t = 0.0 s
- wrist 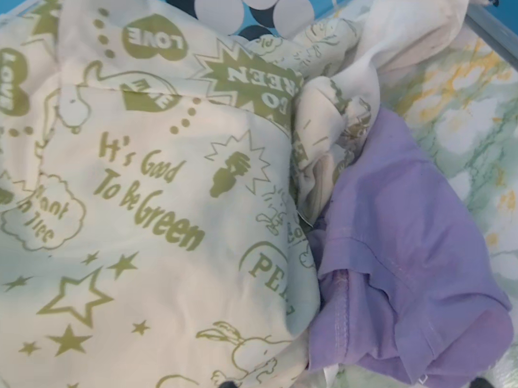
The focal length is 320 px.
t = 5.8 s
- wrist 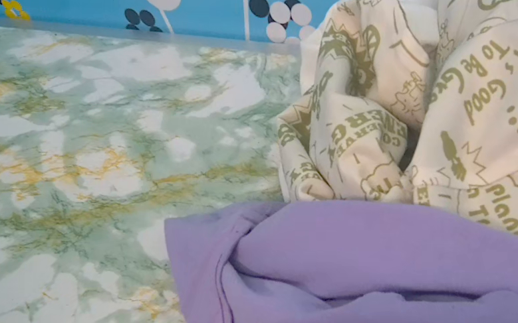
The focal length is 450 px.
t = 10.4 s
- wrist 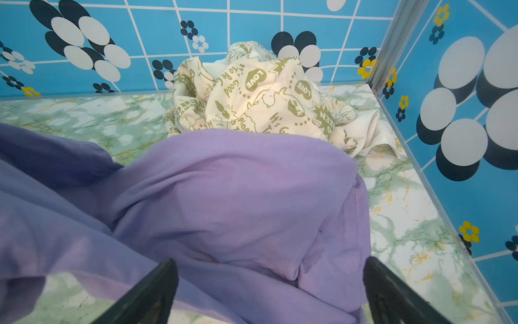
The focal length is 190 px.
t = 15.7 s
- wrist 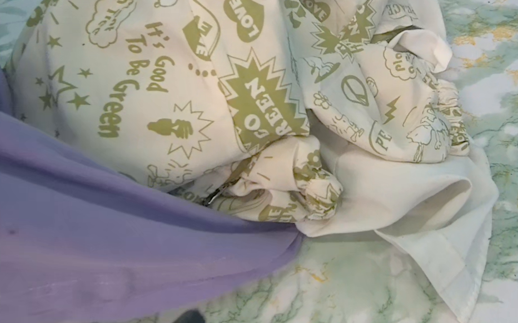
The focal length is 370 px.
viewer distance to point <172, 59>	270mm
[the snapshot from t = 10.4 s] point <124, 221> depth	233mm
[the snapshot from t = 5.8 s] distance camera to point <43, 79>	574mm
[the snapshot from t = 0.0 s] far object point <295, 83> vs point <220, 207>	point <295, 83>
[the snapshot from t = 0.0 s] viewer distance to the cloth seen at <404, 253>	192mm
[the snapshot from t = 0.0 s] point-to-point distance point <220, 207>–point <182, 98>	60mm
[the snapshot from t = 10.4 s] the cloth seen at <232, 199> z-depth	207mm
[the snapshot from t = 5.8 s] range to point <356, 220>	216mm
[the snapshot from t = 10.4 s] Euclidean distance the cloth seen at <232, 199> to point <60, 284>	294mm
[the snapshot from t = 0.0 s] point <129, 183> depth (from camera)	190mm
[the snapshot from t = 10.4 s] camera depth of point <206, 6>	407mm
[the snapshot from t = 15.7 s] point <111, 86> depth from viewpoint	279mm
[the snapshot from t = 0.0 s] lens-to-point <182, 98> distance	190mm
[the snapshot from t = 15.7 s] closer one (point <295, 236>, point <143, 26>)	point <143, 26>
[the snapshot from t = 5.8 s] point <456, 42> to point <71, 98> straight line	416mm
